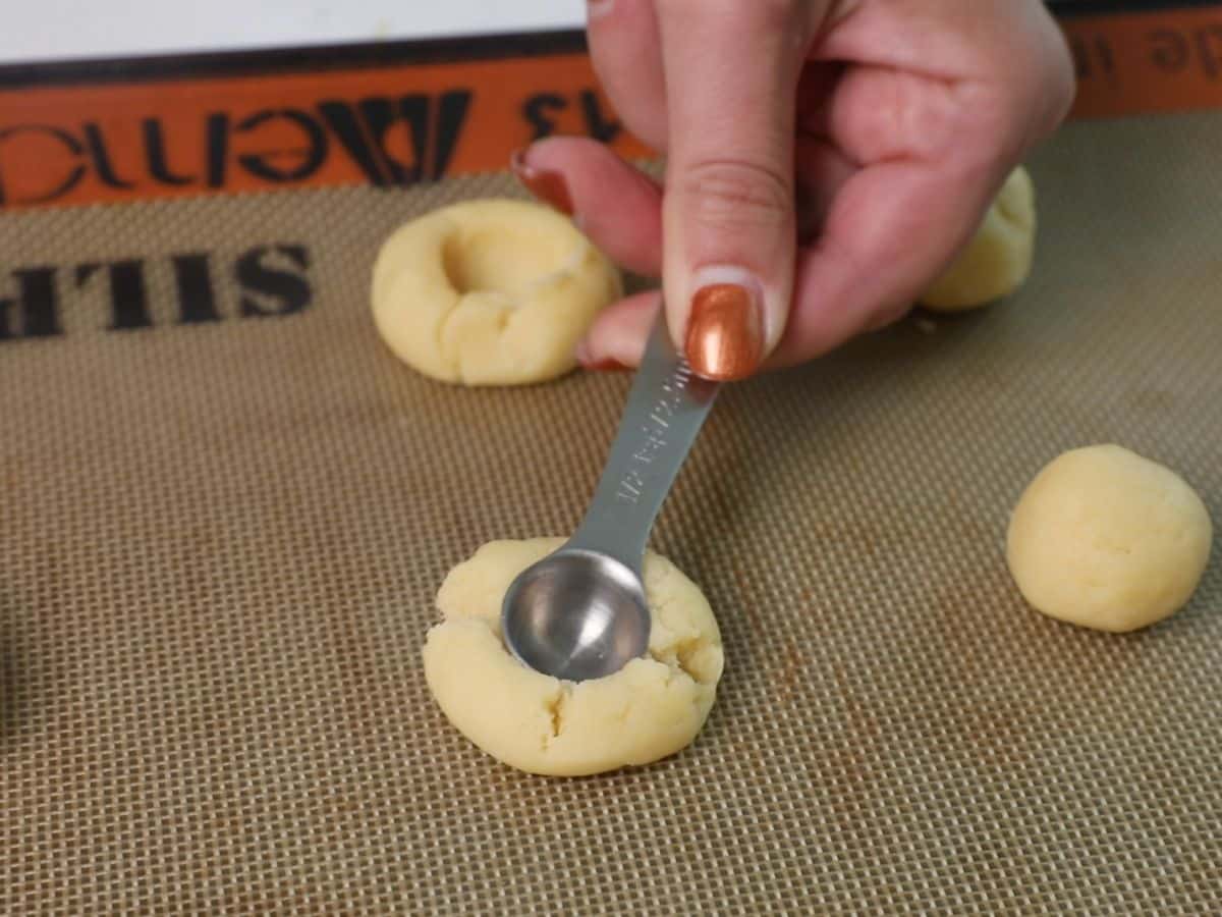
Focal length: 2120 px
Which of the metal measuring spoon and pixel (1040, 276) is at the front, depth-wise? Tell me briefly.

The metal measuring spoon, I think.

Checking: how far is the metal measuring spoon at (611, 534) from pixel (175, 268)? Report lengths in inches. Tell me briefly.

Best guess: 4.5 inches.

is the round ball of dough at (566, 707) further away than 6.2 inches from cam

Yes.

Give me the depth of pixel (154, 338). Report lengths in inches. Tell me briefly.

It's about 14.7 inches away.

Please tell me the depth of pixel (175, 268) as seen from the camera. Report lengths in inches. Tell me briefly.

Roughly 15.1 inches from the viewpoint.

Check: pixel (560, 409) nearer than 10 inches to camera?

No.

